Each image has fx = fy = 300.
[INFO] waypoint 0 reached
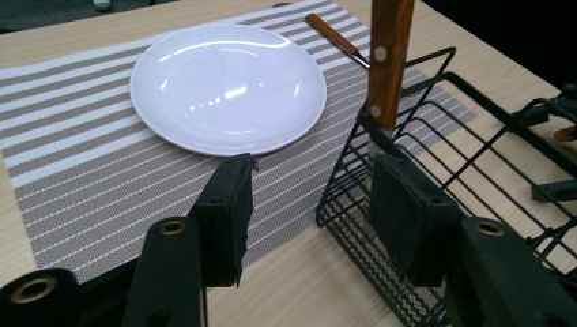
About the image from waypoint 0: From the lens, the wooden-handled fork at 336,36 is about 15.7 in away.
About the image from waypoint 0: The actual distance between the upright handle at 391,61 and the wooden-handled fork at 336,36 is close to 12.2 in.
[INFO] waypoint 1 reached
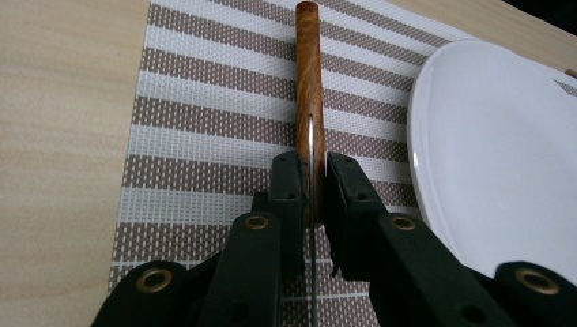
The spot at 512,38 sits 10.1 in from the camera.
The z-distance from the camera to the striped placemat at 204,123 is 4.4 in.
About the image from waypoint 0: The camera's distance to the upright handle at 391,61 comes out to 4.7 in.
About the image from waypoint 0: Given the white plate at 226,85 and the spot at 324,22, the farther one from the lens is the spot at 324,22.
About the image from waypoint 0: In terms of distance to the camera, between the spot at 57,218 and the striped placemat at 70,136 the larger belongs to the striped placemat at 70,136.
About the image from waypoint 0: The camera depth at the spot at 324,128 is 12.3 in.
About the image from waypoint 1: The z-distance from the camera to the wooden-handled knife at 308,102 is 3.9 in.
